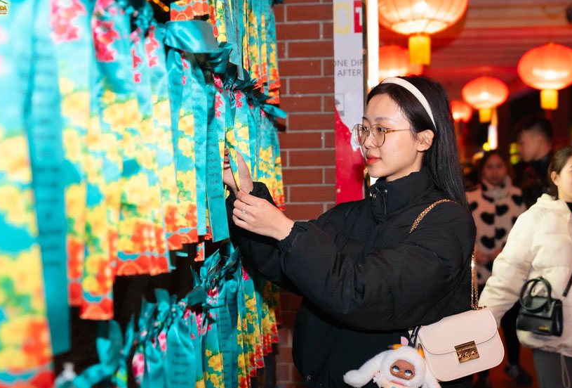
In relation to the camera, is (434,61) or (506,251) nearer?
(506,251)

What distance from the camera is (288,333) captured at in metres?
3.15

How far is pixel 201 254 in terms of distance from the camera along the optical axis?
152 cm

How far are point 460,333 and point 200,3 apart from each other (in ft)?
3.89

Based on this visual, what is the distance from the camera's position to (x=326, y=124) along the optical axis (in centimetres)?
308

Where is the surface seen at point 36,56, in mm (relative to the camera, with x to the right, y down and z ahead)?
(-358, -197, 840)

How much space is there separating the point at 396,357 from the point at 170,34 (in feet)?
3.49

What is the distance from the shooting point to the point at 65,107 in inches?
35.9

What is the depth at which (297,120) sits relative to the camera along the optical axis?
10.2 ft

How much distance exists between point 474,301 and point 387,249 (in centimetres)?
71

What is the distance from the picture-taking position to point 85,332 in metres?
1.17

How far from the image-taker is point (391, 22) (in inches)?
190

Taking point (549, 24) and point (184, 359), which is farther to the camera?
point (549, 24)

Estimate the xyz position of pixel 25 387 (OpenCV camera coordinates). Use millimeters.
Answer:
(-332, 247, 741)

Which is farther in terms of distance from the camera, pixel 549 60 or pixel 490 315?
pixel 549 60

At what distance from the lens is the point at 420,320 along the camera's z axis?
163 cm

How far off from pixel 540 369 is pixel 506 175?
2123 millimetres

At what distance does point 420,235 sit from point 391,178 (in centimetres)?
32

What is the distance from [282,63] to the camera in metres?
3.11

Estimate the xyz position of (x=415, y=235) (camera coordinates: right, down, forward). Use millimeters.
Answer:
(366, 116, 1620)

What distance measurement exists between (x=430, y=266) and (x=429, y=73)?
8.79 meters

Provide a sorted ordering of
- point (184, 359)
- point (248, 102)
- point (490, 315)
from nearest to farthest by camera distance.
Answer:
point (184, 359) → point (490, 315) → point (248, 102)

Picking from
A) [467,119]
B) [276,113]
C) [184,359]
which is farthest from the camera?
[467,119]
